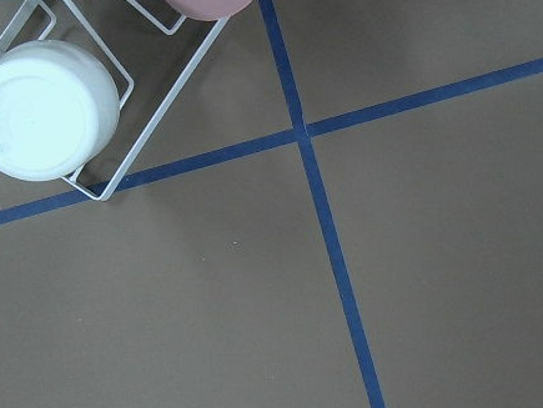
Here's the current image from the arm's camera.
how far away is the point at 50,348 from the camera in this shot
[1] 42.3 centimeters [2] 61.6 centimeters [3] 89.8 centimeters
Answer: [1] 42.3 centimeters
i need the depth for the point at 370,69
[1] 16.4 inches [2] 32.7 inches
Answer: [1] 16.4 inches
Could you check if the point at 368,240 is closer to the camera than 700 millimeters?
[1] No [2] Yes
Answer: [2] Yes
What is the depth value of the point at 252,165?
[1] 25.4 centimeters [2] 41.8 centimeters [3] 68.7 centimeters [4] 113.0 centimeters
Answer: [2] 41.8 centimeters
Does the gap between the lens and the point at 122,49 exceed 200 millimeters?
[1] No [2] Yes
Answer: [2] Yes
